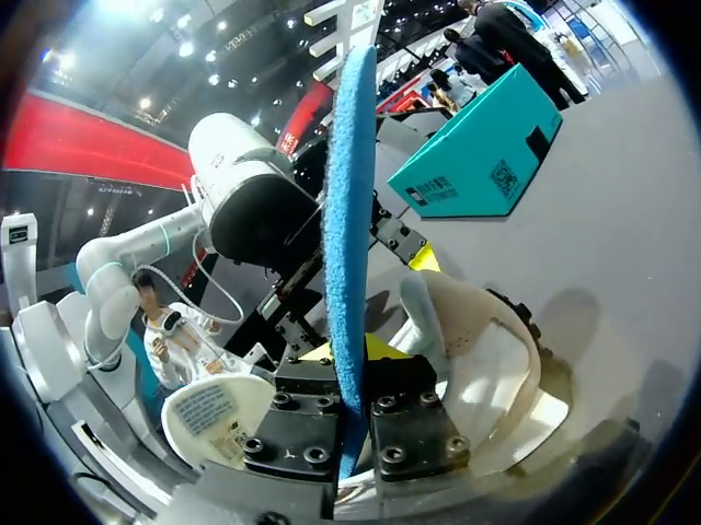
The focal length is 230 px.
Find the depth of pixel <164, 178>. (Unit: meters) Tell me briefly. The distance between the lens and pixel <164, 178> is 4.246 m.
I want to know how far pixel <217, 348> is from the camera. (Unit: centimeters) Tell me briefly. The camera is separated from pixel <217, 348> by 112.3 cm.
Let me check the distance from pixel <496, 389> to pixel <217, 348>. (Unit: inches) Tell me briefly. The direct distance between pixel <496, 389> and pixel <217, 348> works out to 57.4 in.
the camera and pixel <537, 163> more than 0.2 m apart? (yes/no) Yes
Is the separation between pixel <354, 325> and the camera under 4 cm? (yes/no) No
